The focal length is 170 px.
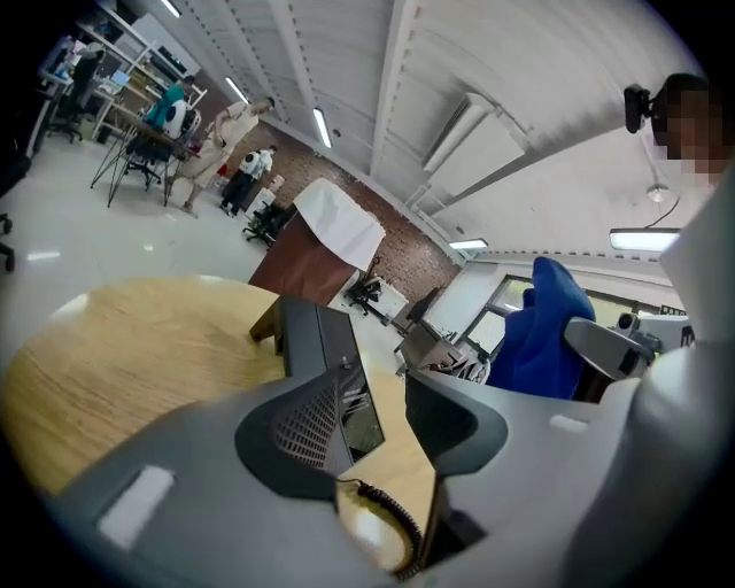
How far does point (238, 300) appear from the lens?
25.5 cm

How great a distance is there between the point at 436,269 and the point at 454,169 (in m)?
2.932

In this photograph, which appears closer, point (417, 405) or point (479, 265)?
point (417, 405)

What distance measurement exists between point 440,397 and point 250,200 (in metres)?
5.303

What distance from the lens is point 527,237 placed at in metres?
2.227

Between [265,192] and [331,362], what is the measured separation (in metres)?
4.849

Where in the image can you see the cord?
(404, 518)

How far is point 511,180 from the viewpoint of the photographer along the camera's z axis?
153.8 centimetres

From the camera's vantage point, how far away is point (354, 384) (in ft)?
0.643

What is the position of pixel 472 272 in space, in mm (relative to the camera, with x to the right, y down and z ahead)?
(2613, -389, 4028)

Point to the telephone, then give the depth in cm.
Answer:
[327, 357], 18.4 cm

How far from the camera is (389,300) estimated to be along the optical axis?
13.386 feet

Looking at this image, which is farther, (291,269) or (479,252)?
(479,252)

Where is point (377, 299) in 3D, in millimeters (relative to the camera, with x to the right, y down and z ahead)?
(156, 236, 3644)

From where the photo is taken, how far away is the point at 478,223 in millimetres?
3020

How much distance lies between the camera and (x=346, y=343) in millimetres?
228

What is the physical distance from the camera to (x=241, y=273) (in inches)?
70.24

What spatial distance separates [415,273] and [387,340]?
6.765 feet

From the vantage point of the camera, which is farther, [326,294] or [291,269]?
[326,294]
